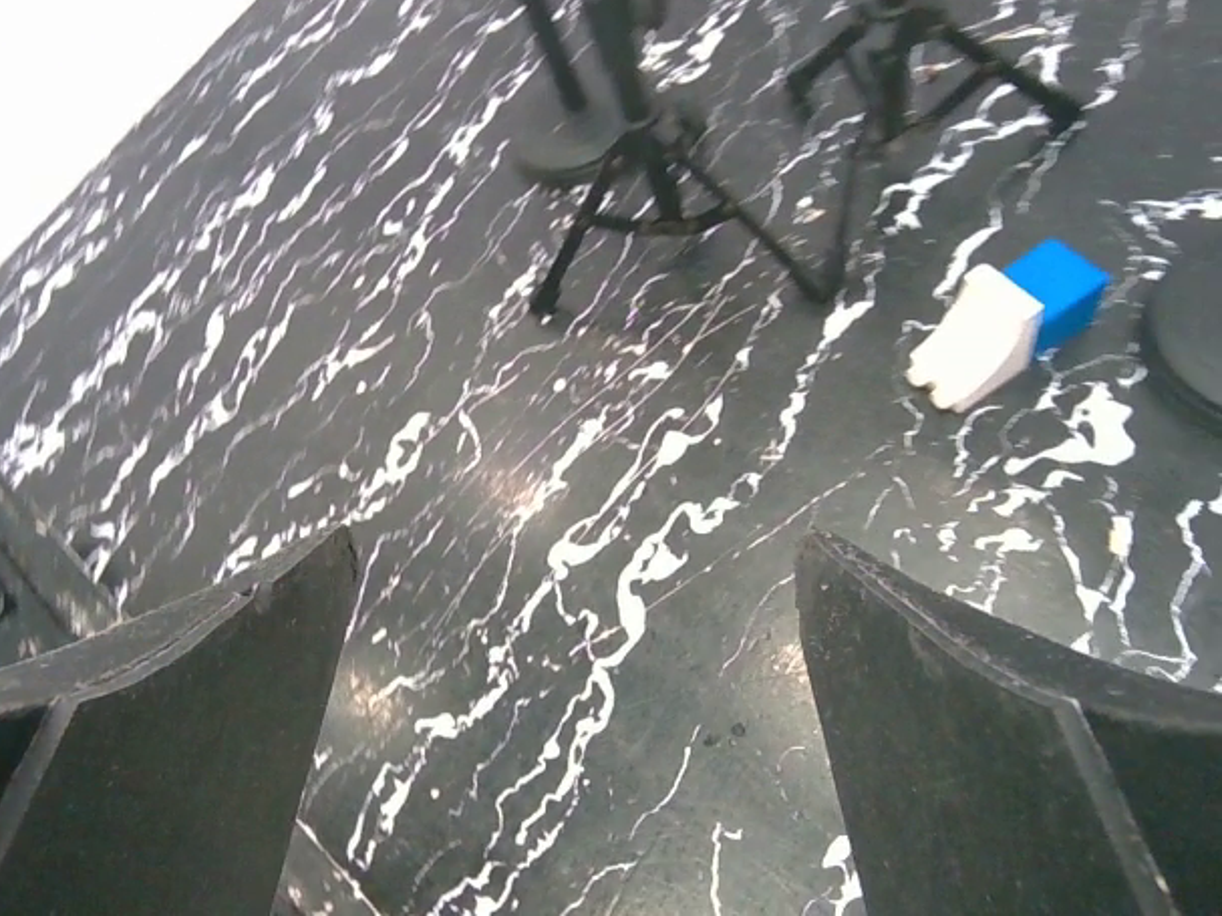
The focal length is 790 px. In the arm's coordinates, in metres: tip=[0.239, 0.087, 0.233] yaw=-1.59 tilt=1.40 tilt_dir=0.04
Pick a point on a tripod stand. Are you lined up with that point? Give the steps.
Tripod stand: at (655, 141)
Where the gripper would land if lowered vertically: (746, 741)
Error right in the image ≈ -0.002 m
Error up in the image ≈ 0.259 m
Image right, in the arm's axes = (cos(yaw), sin(yaw)) = (cos(-1.59), sin(-1.59)) = (-0.019, -1.000)
Image up, in the arm's axes = (-sin(yaw), cos(yaw)) = (1.000, -0.019)
Move = error right · image right + error up · image up = -0.002 · (-0.019, -1.000) + 0.259 · (1.000, -0.019) = (0.259, -0.003) m
New position = tip + move = (0.239, 0.087) + (0.259, -0.003) = (0.498, 0.084) m
Length of the move = √(0.259² + (-0.003)²) = 0.259 m
Lined up (within 0.02 m)? 0.259 ≥ 0.02, so no
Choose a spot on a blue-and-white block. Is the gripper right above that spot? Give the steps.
Blue-and-white block: at (1009, 317)
Where the gripper would land if lowered vertically: (746, 741)
Error right in the image ≈ 0.133 m
Error up in the image ≈ 0.153 m
Image right, in the arm's axes = (cos(yaw), sin(yaw)) = (cos(-1.59), sin(-1.59)) = (-0.019, -1.000)
Image up, in the arm's axes = (-sin(yaw), cos(yaw)) = (1.000, -0.019)
Move = error right · image right + error up · image up = 0.133 · (-0.019, -1.000) + 0.153 · (1.000, -0.019) = (0.150, -0.136) m
New position = tip + move = (0.239, 0.087) + (0.150, -0.136) = (0.389, -0.049) m
Length of the move = √(0.150² + (-0.136)²) = 0.202 m
Lined up (within 0.02 m)? 0.202 ≥ 0.02, so no
